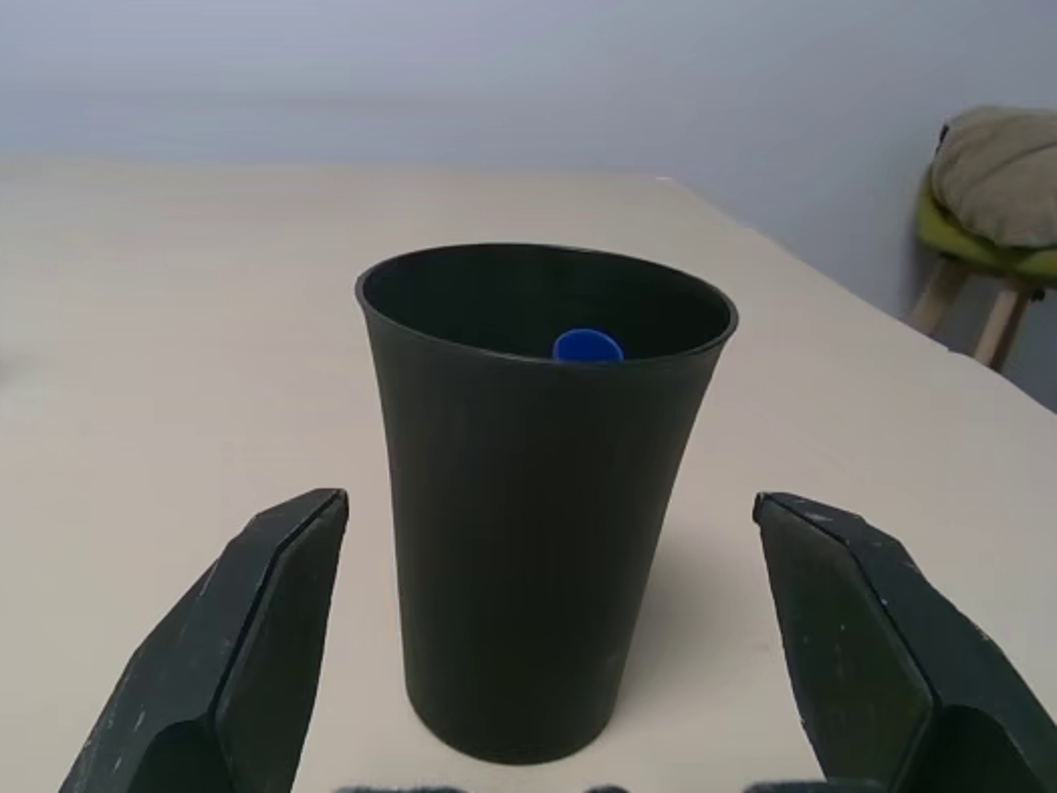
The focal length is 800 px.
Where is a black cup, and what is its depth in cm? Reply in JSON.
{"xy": [533, 463], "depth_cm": 15.4}
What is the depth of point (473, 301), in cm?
21.1
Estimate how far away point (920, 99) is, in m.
1.345
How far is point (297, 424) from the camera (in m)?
0.369
